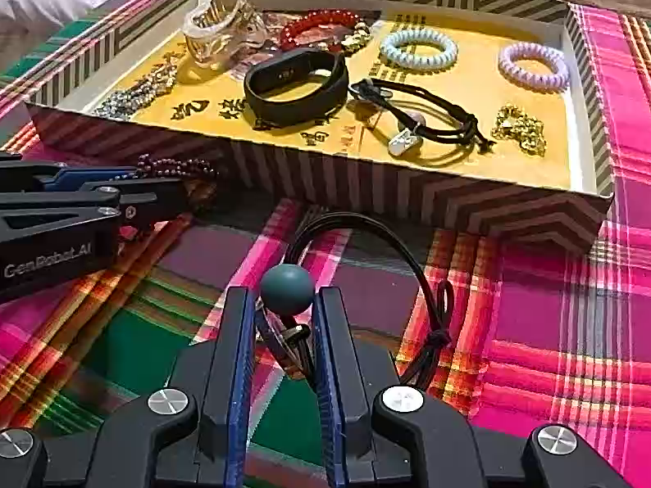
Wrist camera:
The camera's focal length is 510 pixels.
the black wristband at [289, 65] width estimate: 6.3 centimeters
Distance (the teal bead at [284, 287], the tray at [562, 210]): 13.4 centimeters
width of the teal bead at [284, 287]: 1.3 centimeters
